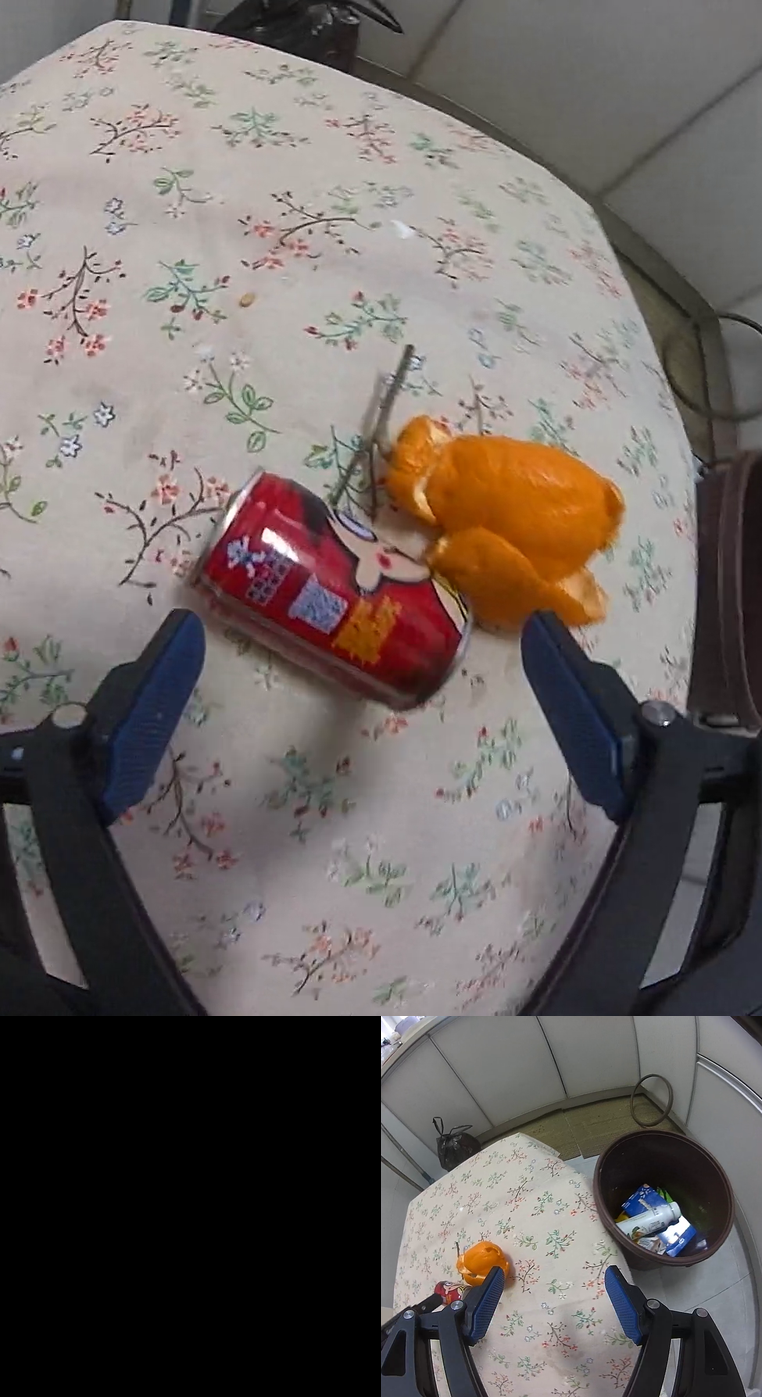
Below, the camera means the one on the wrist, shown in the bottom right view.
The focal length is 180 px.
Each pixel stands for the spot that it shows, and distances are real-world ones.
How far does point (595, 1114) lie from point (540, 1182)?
64.0cm

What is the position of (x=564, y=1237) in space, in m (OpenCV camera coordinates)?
(-0.012, 0.049, 0.283)

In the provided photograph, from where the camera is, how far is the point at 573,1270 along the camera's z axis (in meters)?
0.256

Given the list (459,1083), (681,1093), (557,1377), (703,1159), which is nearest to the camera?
(557,1377)

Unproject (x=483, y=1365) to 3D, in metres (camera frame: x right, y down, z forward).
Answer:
(-0.149, 0.279, 0.196)

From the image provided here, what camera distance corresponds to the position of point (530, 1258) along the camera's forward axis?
0.915ft

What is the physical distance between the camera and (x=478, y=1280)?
234 millimetres

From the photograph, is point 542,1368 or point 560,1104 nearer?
point 542,1368

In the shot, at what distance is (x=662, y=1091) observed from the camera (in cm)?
60.8

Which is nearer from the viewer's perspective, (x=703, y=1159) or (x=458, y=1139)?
(x=703, y=1159)

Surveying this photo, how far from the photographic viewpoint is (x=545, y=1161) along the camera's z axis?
367 millimetres

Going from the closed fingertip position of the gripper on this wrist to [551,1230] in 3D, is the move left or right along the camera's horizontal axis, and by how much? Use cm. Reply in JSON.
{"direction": "left", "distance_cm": 2.3}

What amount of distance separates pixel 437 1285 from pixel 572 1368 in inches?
10.66

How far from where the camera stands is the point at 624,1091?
2.587 feet

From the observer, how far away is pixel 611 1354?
185mm

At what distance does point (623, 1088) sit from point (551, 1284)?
0.952m

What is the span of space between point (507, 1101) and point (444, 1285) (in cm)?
80.6

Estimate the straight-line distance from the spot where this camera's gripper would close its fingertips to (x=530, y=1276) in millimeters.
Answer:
161

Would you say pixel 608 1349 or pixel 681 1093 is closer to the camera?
pixel 608 1349

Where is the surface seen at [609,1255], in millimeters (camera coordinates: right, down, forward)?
(57, 71, 255)

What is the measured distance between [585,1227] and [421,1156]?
0.961m

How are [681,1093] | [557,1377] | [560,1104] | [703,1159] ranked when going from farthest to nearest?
[560,1104], [681,1093], [703,1159], [557,1377]

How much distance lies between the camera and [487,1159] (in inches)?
16.66

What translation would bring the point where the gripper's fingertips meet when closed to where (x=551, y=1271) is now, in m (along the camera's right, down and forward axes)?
(-0.020, 0.050, 0.137)

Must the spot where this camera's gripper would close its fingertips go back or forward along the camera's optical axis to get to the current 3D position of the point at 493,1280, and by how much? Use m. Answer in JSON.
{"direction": "back", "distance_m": 0.033}

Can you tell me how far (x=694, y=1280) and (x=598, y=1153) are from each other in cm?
56.2

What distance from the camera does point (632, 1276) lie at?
0.460 meters
